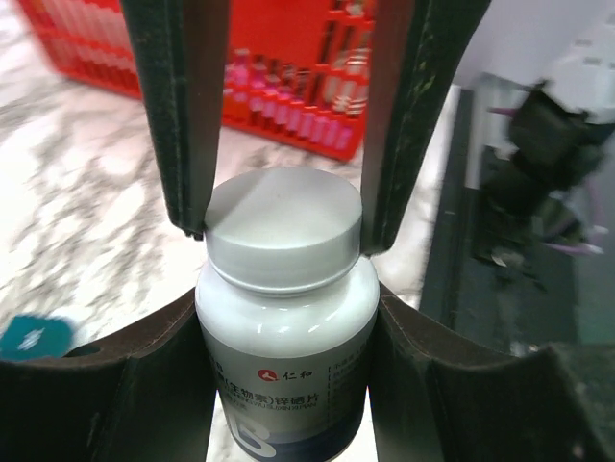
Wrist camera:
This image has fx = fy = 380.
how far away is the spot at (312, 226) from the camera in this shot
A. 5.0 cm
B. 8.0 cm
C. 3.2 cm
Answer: B
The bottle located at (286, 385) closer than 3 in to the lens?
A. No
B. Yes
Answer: A
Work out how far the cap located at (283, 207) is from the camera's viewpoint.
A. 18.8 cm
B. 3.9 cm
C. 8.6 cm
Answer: C
